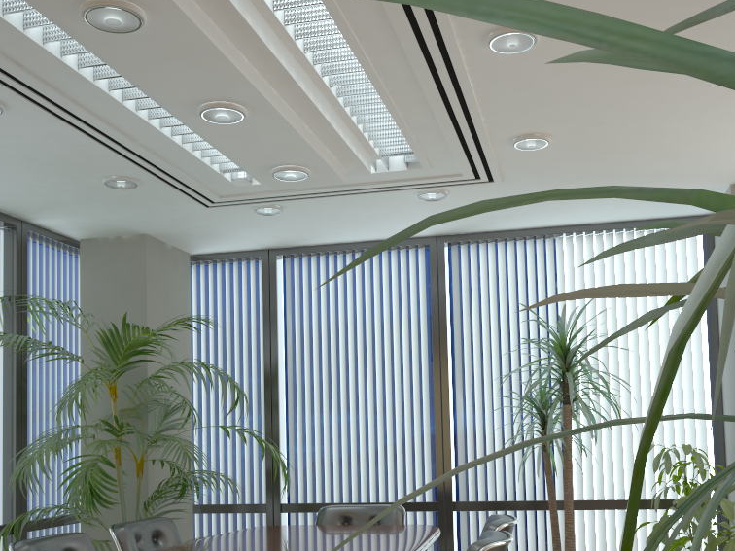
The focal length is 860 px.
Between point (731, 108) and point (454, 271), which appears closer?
point (731, 108)

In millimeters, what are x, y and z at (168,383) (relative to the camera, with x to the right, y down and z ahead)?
(-1680, 913, 7248)

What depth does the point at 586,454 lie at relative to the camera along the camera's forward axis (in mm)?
6314

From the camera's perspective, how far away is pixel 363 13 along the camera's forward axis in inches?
143

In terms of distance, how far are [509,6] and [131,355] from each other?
612 centimetres

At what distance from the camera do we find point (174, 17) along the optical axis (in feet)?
10.7

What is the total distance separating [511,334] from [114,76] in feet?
13.5

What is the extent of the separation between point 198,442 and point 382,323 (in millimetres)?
2022

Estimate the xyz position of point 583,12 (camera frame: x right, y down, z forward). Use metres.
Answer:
(0.08, -0.10, 0.33)

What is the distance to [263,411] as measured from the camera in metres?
7.62

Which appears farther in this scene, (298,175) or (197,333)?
(197,333)

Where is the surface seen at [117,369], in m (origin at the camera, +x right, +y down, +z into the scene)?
(-1.69, 0.64, 5.81)

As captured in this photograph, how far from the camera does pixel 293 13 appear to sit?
12.3 ft

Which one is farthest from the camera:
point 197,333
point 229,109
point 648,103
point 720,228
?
point 197,333

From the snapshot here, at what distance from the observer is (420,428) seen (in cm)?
722

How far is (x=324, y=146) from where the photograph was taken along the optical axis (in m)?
4.85

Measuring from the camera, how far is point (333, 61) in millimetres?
4095

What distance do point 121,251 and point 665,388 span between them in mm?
7191

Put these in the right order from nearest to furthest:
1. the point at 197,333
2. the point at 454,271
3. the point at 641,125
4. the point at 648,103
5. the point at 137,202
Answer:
the point at 648,103, the point at 641,125, the point at 137,202, the point at 454,271, the point at 197,333

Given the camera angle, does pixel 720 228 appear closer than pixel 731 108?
Yes

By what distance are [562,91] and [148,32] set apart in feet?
6.88

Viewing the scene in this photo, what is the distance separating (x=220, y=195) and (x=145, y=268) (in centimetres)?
133

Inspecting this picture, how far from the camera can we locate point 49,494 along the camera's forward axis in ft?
22.1
